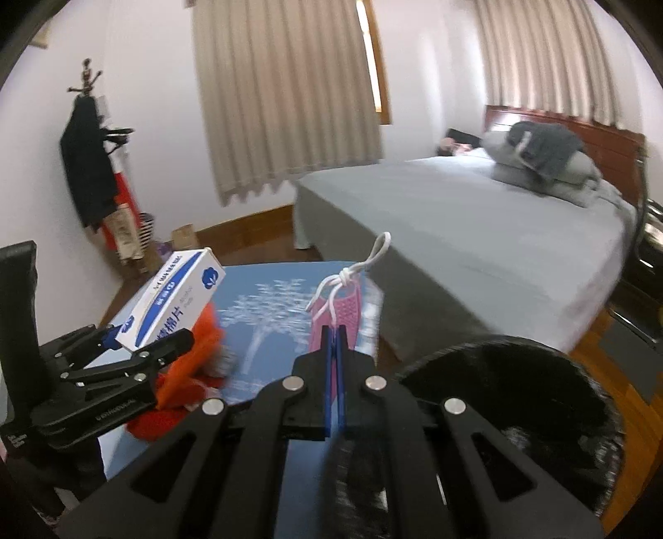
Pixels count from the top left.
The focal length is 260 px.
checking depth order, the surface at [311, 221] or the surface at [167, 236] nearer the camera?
surface at [311, 221]

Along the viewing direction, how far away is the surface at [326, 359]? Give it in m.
0.10

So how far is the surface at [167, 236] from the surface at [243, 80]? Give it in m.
1.51

